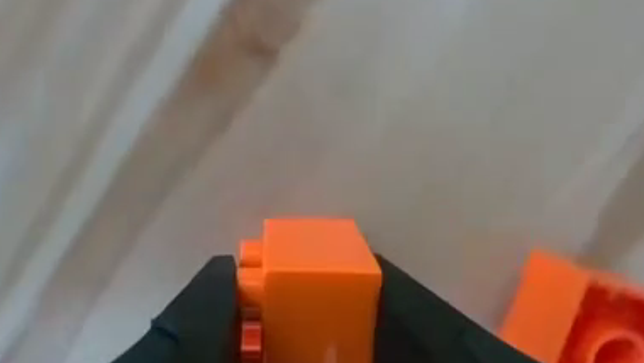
The orange block located at (309,324) is how far from the camera? Give it in millimetres.
=> 87
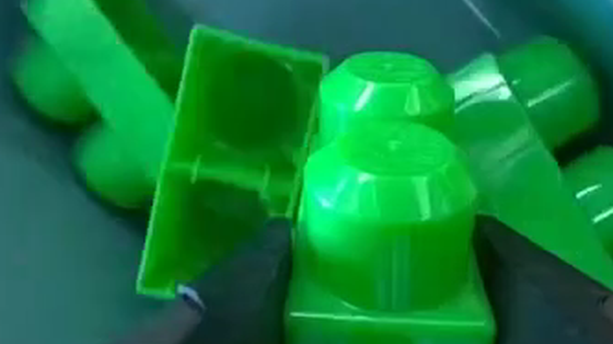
The green block located at (387,271) is how far from the camera? Give it in millimetres.
=> 83
